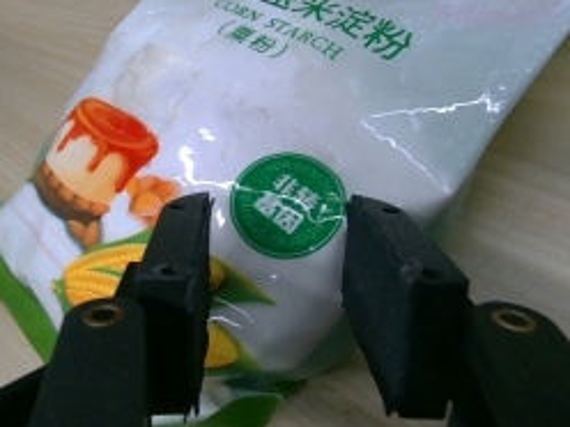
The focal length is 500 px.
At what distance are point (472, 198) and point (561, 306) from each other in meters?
0.034

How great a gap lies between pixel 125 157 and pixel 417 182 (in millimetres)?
70

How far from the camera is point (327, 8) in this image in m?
0.141

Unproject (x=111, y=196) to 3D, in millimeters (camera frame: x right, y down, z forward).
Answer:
(-43, -4, 119)

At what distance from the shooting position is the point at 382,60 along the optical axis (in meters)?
0.112

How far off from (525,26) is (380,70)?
0.105ft

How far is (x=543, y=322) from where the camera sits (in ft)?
0.228

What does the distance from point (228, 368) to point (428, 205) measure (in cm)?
4.9

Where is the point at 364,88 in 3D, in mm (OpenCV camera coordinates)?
(16, -26, 107)

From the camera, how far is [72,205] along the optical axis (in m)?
0.123

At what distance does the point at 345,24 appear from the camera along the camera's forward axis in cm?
13.7

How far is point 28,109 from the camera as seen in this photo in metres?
0.218

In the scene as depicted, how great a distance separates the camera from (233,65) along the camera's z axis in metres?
0.131

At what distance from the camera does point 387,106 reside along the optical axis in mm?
103

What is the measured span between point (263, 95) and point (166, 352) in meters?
0.075

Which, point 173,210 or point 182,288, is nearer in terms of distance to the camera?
point 182,288

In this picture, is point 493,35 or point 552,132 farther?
point 552,132

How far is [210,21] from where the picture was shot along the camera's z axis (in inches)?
5.61

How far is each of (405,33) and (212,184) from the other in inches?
2.30

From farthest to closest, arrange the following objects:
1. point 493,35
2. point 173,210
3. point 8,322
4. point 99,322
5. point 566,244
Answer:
point 8,322 > point 566,244 > point 493,35 > point 173,210 > point 99,322

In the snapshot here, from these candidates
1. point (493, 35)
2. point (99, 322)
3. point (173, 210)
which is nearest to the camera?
point (99, 322)

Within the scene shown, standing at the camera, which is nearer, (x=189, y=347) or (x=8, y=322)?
(x=189, y=347)

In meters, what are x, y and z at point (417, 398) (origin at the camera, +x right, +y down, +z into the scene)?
(0.018, 0.026, 0.074)
